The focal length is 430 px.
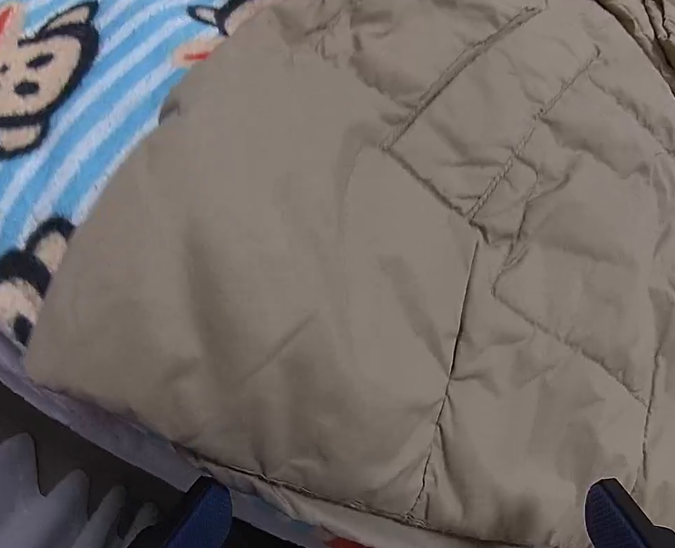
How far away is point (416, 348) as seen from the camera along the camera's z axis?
0.117 m

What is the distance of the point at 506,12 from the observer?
15.5cm

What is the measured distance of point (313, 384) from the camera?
106 millimetres

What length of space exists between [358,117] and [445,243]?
4.8cm

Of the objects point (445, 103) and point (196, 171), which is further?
point (445, 103)

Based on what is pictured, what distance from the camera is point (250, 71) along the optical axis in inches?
4.72

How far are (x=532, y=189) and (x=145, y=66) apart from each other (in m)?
0.149

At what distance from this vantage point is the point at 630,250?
0.145m

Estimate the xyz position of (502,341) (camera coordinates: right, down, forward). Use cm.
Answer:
(5.1, 2.0, 12.4)

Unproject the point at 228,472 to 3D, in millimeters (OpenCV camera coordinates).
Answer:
(-33, 55, 110)

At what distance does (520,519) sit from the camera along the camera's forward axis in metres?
0.115

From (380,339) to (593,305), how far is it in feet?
0.273

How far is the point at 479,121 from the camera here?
142 millimetres

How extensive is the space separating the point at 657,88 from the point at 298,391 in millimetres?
266

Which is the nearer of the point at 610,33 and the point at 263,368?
the point at 263,368

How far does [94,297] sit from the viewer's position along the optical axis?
95 mm
